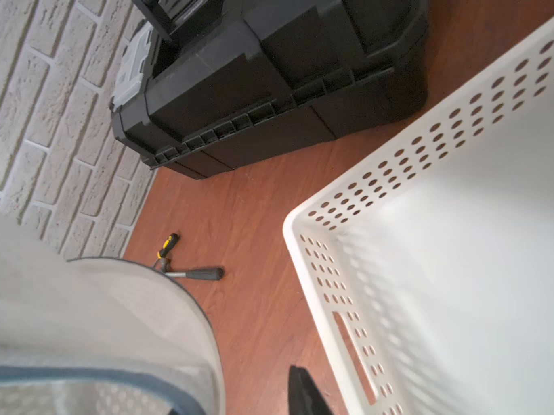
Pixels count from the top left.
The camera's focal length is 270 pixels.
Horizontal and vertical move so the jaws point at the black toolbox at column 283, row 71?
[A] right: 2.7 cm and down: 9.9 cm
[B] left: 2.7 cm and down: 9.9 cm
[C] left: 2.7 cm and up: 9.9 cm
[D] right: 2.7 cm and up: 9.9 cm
D

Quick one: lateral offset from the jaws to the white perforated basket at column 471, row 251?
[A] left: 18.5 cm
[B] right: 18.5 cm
B

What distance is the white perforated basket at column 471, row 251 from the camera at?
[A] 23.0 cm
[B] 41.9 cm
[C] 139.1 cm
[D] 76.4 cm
A

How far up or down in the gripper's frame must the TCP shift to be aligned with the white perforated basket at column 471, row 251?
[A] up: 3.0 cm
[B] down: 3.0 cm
B

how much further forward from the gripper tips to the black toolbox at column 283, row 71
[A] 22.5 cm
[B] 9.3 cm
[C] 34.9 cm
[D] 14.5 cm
A

